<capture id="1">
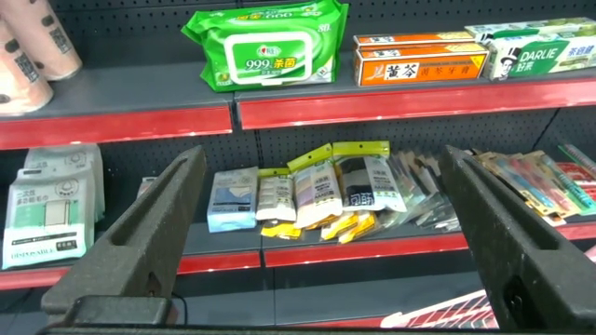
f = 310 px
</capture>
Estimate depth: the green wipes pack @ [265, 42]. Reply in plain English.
The green wipes pack @ [265, 42] has a depth from the camera of 15.8 inches.
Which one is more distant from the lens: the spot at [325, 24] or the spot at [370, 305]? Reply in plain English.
In this photo, of the spot at [325, 24] and the spot at [370, 305], the more distant one is the spot at [370, 305].
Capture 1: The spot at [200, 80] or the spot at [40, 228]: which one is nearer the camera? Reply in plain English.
Of the spot at [40, 228] and the spot at [200, 80], the one nearer the lens is the spot at [200, 80].
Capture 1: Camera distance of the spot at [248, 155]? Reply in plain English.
Judging by eye, the spot at [248, 155] is 35.1 inches from the camera.
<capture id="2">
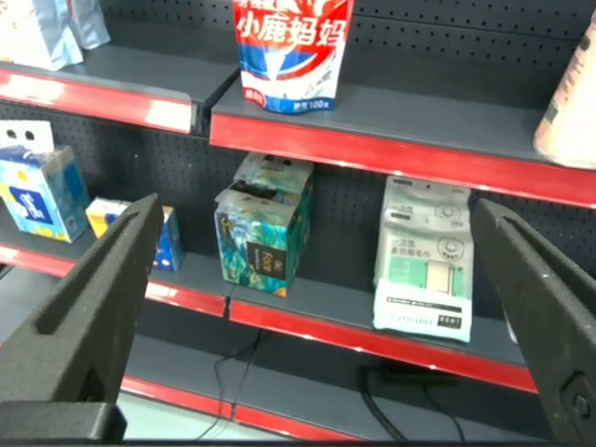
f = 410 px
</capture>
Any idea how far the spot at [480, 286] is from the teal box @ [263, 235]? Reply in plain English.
The 3D distance between the spot at [480, 286] and the teal box @ [263, 235] comes to 18.9 inches.
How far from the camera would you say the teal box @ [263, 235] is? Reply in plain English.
Looking through the camera, the teal box @ [263, 235] is about 27.0 inches away.
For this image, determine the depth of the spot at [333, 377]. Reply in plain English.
The spot at [333, 377] has a depth from the camera of 40.4 inches.
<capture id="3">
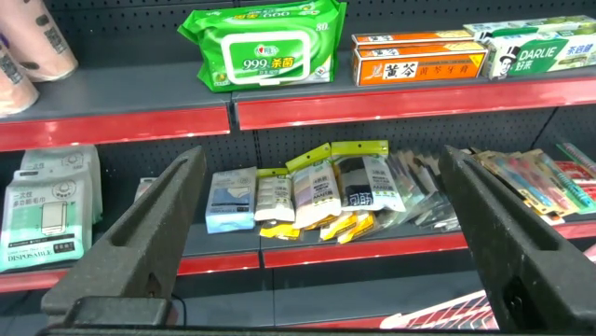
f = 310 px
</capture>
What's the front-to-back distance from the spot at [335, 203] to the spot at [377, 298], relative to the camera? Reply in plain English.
Seen from the camera, the spot at [377, 298] lies further off than the spot at [335, 203] by about 12.6 inches.
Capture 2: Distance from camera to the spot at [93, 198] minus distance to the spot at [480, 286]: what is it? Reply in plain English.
Along the viewing axis, the spot at [93, 198] lies beyond the spot at [480, 286] by 6.3 inches.
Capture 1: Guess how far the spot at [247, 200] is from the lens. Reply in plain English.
The z-distance from the camera to the spot at [247, 200] is 31.4 inches.
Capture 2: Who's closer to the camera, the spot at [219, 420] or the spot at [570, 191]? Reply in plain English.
Comparing the spot at [219, 420] with the spot at [570, 191], the nearer to the camera is the spot at [570, 191].
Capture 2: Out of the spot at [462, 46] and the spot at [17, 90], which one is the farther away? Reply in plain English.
Of the pair the spot at [462, 46] and the spot at [17, 90], the one farther out is the spot at [462, 46].
